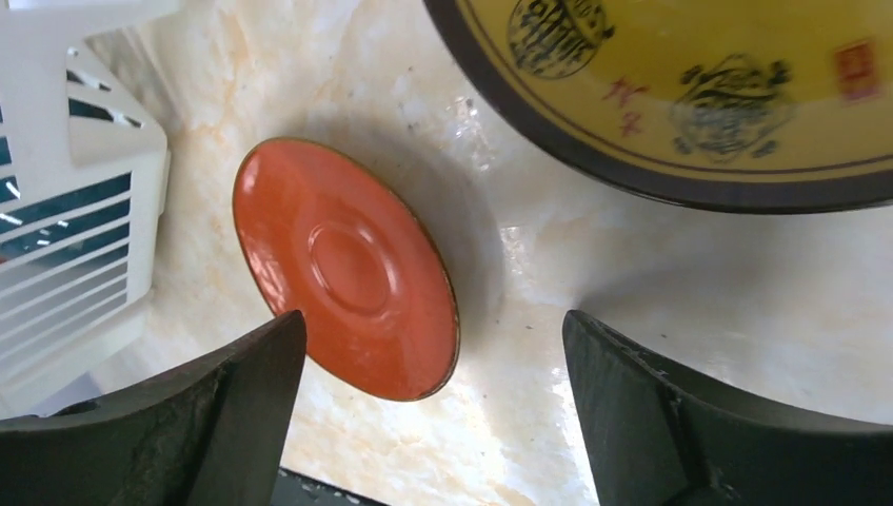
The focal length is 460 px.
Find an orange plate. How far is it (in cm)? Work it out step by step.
Position in the image: (339, 252)
Edges: (250, 153), (443, 383)
Size in pixels = sqrt((443 - 250)**2 + (383 - 153)**2) = 300 px
Physical size ~ 11.6 cm
Distance from the camera = focal length * physical size / size in pixels = 460 * 11.6 / 300 = 17.8 cm
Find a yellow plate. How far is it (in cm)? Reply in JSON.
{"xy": [708, 100], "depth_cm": 9.9}
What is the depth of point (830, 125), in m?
0.088
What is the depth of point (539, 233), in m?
0.145
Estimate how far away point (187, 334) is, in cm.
36.2
